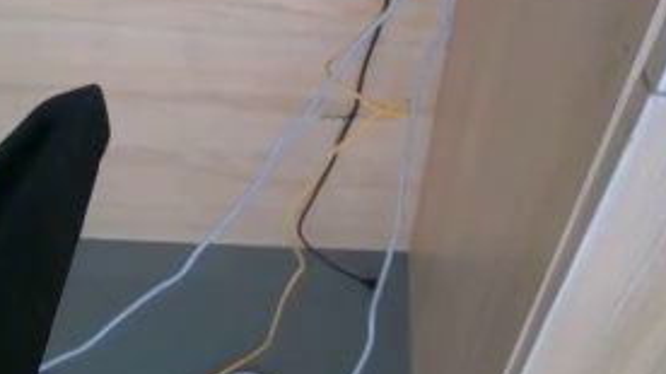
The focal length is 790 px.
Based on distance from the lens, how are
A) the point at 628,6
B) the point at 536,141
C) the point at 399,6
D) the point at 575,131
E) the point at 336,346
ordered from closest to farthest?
the point at 628,6, the point at 575,131, the point at 536,141, the point at 399,6, the point at 336,346

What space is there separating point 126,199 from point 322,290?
0.308 m

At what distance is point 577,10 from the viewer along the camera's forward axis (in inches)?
17.82

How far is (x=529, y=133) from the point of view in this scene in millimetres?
546

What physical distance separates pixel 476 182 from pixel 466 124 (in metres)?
0.088

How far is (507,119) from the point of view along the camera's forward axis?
61.6 centimetres

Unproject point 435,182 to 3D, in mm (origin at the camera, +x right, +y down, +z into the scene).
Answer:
(125, -4, 985)

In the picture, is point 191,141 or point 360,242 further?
point 360,242

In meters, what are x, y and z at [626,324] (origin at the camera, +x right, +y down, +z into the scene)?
(0.173, 0.081, 0.484)

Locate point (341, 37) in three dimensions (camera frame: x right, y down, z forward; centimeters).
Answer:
(1.2, -17.0, 94.0)

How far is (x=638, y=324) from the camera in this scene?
0.483 m

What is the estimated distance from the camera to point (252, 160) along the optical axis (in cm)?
111.0

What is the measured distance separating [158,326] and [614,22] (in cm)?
90.3

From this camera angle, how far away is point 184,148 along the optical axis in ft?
3.601

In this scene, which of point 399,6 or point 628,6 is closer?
point 628,6

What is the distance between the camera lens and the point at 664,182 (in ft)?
1.265

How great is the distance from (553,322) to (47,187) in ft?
1.398

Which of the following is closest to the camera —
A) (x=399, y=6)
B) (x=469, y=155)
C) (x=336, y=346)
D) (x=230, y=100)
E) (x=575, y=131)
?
(x=575, y=131)

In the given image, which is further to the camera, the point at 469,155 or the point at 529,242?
the point at 469,155

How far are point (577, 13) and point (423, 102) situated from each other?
0.551 m

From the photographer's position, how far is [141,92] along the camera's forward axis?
1.028 meters

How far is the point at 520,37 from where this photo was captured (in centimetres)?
59.0

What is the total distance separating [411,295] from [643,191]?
2.552 ft
